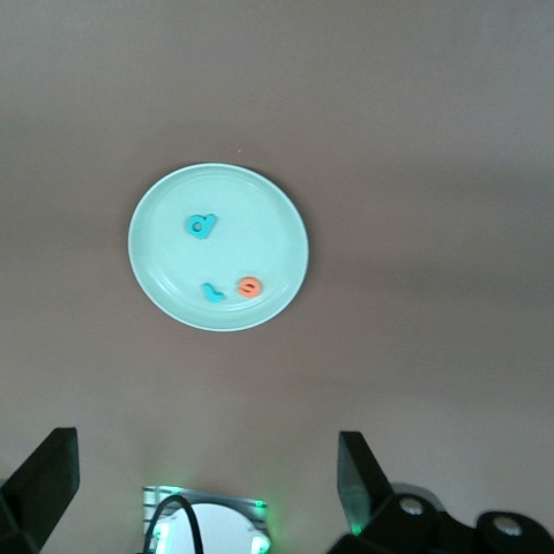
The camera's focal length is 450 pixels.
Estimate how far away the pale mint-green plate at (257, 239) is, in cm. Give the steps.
Real size ≈ 19.7 cm
Edge pixels: (155, 184), (281, 310)
Size in pixels = √((281 - 155)² + (310 - 184)²) = 178 px
Depth = focal length · real size / size in pixels = 450 · 19.7 / 178 = 49.8 cm
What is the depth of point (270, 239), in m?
0.500
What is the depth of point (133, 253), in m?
0.501
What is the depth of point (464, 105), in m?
0.425
